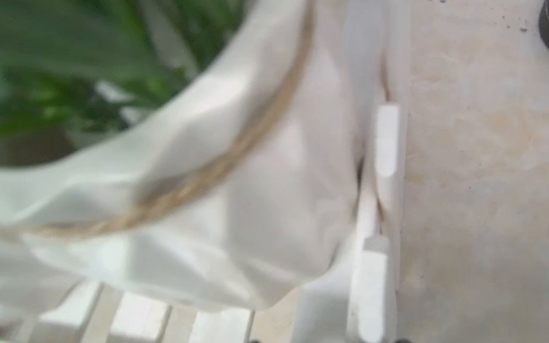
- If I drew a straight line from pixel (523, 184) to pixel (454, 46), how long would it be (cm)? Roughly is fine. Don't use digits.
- Thirteen centimetres
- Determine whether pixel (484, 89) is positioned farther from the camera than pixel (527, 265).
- Yes
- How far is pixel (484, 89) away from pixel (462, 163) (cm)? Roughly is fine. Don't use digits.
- Six centimetres
